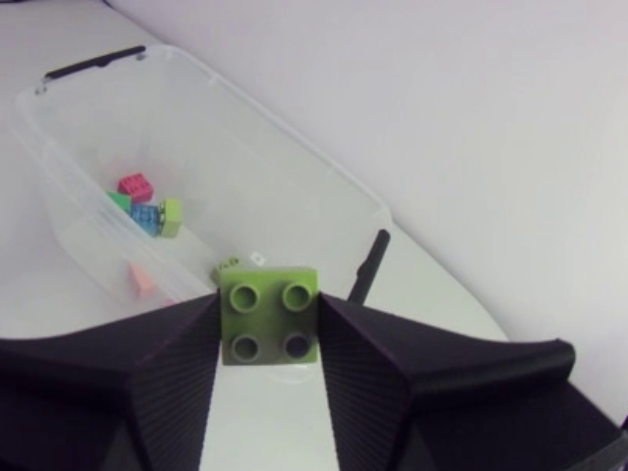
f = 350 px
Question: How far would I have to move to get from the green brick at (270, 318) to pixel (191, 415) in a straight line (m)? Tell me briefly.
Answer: Best guess: 0.042 m.

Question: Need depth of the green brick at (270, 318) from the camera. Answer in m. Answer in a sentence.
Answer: The green brick at (270, 318) sits about 0.107 m away.

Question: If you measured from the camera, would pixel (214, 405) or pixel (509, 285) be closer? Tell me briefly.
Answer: Looks like pixel (214, 405).

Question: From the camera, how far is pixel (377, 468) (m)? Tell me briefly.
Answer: Roughly 0.054 m from the viewpoint.

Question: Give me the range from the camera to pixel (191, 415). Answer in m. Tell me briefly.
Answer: Estimated at 0.070 m.

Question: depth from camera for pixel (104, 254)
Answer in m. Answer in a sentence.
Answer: I'd say 0.243 m.

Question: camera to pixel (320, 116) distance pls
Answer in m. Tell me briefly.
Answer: Somewhere near 0.590 m.

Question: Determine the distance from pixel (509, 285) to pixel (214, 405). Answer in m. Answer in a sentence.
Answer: It comes to 0.570 m.

